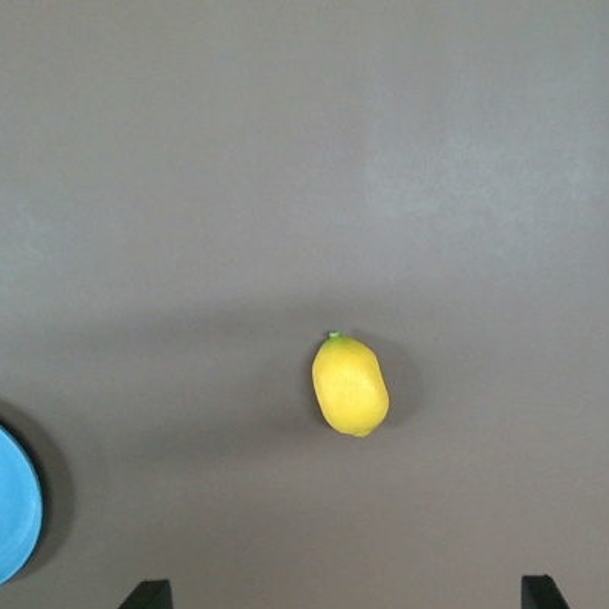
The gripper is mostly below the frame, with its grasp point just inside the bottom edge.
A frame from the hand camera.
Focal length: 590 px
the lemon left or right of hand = left
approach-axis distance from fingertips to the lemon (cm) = 33
